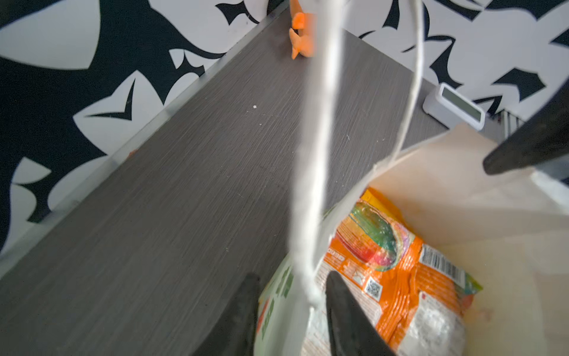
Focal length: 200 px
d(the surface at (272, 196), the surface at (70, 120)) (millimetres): 293
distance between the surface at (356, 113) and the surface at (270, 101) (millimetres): 202
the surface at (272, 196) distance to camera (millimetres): 351
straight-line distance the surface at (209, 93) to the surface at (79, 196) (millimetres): 262
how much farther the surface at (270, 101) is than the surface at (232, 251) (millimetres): 125
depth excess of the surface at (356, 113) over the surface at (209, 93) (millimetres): 63
